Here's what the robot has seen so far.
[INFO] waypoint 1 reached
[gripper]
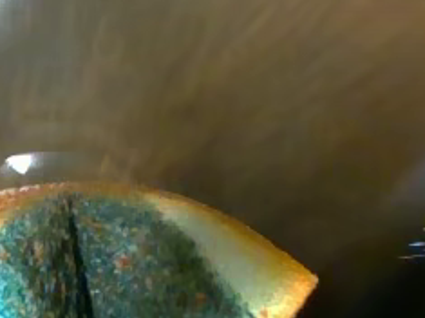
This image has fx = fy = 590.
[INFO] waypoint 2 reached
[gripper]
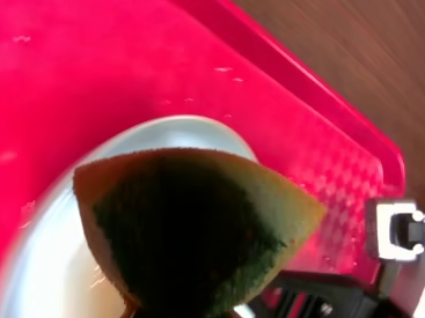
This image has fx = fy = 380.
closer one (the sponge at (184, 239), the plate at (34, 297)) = sponge
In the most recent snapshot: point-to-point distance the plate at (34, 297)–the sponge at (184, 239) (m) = 0.145
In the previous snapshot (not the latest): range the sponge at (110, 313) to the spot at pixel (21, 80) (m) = 0.062
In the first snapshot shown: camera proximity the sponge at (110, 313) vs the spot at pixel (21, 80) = sponge at (110, 313)
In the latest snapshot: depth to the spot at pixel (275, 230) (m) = 0.078
